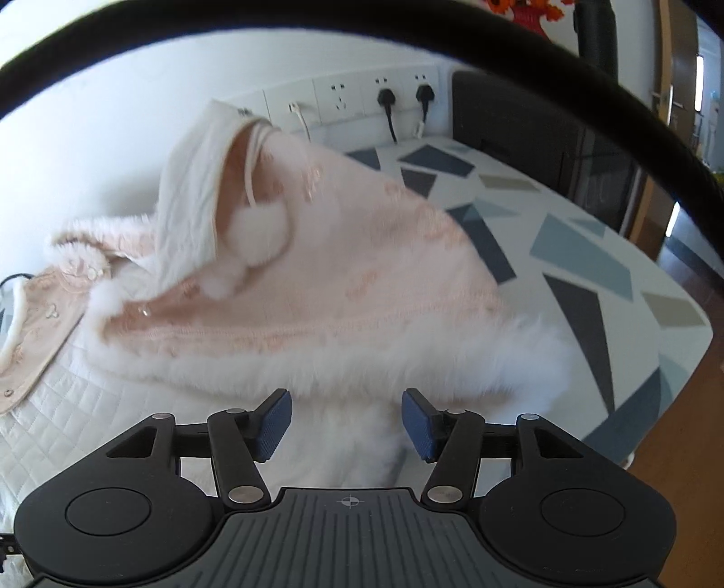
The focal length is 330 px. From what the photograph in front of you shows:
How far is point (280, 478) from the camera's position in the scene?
0.696 feet

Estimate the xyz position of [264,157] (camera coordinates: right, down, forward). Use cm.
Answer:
(-6.5, -13.0, 25.7)

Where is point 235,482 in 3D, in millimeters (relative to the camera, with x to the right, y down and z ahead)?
(-22, 34, 60)

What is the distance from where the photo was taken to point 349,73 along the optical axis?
1.349ft

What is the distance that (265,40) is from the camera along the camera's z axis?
343 millimetres

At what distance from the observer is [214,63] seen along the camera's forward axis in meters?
0.34

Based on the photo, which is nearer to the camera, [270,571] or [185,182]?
[270,571]

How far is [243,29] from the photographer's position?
0.32 meters

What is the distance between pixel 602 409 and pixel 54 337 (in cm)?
64.2

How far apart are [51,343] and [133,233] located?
0.666 ft

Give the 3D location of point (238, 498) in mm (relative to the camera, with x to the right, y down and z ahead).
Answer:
(-20, 34, 55)

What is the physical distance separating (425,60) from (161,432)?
587mm

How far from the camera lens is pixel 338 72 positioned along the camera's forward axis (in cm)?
40.5

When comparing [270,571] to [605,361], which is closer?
[270,571]

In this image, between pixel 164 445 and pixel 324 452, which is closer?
pixel 164 445

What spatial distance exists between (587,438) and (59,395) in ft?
1.74

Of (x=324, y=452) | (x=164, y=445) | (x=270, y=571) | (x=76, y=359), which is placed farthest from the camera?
(x=76, y=359)

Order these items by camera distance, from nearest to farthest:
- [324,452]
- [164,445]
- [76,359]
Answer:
[164,445]
[324,452]
[76,359]

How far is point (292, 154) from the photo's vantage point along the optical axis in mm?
253

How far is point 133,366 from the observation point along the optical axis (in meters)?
0.31

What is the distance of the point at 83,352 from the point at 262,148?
1.034 ft

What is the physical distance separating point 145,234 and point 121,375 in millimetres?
226

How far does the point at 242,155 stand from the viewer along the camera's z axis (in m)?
0.25
